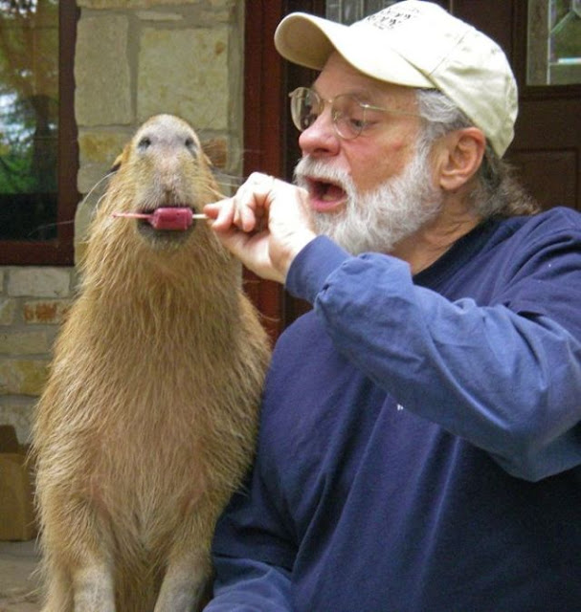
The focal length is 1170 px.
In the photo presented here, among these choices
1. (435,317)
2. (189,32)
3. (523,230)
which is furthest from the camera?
(189,32)

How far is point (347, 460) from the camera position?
7.07 feet

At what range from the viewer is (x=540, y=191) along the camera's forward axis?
17.3ft

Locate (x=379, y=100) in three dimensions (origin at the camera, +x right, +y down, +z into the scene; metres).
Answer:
(0.17, -0.39, 2.23)

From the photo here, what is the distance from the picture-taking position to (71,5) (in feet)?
17.3

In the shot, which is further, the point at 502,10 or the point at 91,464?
the point at 502,10

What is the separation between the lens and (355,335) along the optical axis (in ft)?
5.65

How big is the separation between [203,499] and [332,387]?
39 cm

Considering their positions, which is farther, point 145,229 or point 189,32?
point 189,32

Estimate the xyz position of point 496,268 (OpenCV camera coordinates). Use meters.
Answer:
(0.37, -0.07, 2.09)

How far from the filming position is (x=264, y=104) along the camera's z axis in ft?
16.6

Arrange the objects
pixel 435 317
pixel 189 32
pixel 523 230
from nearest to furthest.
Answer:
pixel 435 317 < pixel 523 230 < pixel 189 32

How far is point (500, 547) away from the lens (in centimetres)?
192

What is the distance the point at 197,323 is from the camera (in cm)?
240

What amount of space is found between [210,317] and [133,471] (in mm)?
349

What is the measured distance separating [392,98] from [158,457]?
0.85 m

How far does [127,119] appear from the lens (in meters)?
4.92

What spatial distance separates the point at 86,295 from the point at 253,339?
1.24 ft

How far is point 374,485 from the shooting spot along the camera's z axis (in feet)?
6.75

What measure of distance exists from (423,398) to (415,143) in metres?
0.68

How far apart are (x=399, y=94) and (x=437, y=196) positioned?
213 millimetres

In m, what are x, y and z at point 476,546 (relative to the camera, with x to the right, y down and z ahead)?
(0.31, 0.40, 1.93)

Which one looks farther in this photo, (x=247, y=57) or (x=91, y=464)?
(x=247, y=57)
